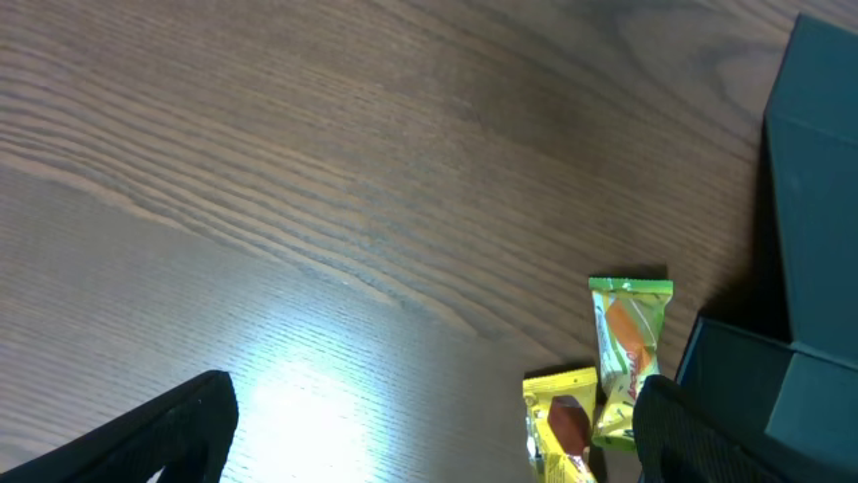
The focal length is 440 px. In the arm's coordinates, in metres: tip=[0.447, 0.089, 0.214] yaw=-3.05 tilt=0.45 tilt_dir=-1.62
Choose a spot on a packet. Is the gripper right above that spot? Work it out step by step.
Packet: pixel (630, 301)
Going straight down, the gripper lands at: (409, 284)
Gap right in the image ≈ 0.157 m
Gap up in the image ≈ -0.009 m
Image right, in the arm's axes = (cos(yaw), sin(yaw)) = (cos(-3.05), sin(-3.05)) = (-0.996, -0.091)
Image up, in the arm's axes = (-sin(yaw), cos(yaw)) = (0.091, -0.996)
Move = gap right · image right + gap up · image up = 0.157 · (-0.996, -0.091) + (-0.009) · (0.091, -0.996) = (-0.157, -0.005) m
Goal = tip + move = (0.447, 0.089) + (-0.157, -0.005) = (0.290, 0.084) m
Distance to move = √((-0.157)² + (-0.005)²) = 0.157 m
Lined up (within 0.02 m)? 0.157 ≥ 0.02, so no
